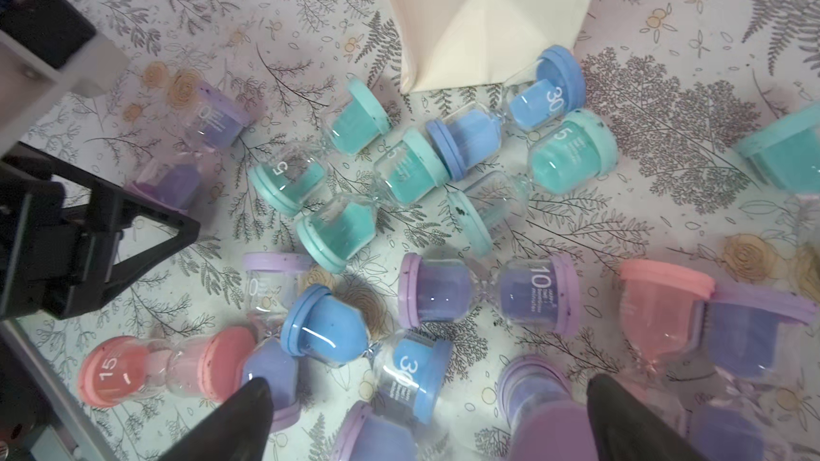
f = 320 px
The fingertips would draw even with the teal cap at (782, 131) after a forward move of 11.6 centimeters.
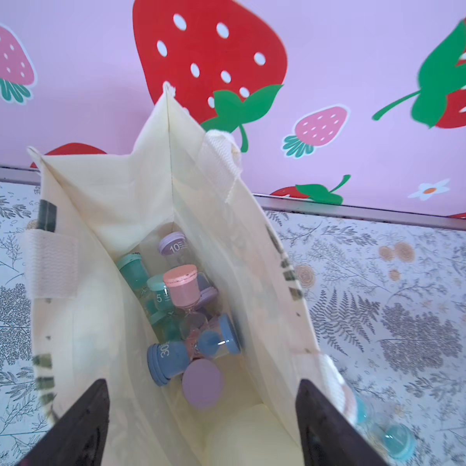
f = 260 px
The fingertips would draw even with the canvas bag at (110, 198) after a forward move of 14.3 centimeters.
